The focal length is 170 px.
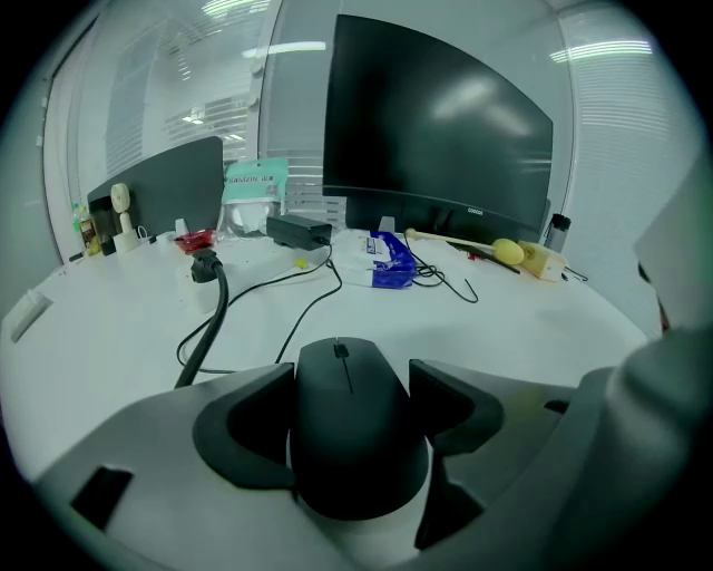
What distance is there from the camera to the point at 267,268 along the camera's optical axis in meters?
0.200

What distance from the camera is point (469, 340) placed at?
0.143 m

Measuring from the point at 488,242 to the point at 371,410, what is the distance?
0.618 metres

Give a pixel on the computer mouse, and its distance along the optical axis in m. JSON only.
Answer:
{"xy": [357, 439], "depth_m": 0.058}

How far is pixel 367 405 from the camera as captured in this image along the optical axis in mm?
75

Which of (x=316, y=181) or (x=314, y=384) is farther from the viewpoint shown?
(x=316, y=181)

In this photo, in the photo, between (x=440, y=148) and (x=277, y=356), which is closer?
(x=277, y=356)

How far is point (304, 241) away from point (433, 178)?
0.245 meters

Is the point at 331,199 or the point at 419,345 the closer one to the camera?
the point at 419,345

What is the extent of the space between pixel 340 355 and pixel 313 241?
0.483 ft

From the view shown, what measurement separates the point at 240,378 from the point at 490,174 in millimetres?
468

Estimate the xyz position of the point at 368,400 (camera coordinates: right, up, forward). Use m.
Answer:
(0.007, -0.062, 0.078)

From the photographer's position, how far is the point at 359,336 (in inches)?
5.58

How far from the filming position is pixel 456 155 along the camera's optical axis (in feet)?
0.767

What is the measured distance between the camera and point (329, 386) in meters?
0.085

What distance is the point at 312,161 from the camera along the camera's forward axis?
0.346 meters

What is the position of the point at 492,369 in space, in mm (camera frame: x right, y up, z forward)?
(120, -76, 113)

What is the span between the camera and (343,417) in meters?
0.068
